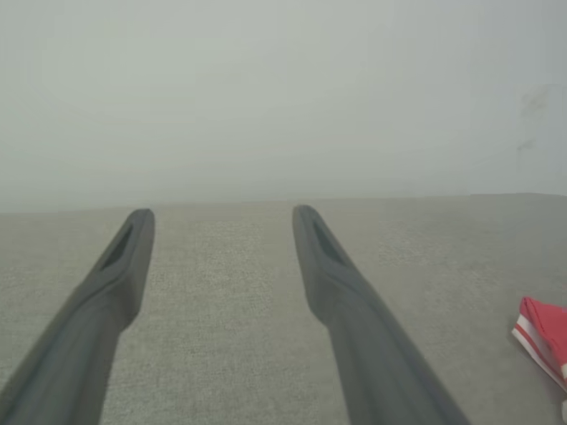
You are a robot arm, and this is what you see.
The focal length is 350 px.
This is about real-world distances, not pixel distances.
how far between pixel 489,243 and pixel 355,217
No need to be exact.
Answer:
6 inches.
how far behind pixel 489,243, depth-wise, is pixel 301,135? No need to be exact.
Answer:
8 inches.
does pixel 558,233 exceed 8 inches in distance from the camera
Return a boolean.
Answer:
True
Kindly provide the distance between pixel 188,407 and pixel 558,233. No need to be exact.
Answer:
18 inches.
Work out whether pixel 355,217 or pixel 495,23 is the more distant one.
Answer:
Pixel 495,23.
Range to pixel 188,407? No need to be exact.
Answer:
8 inches.
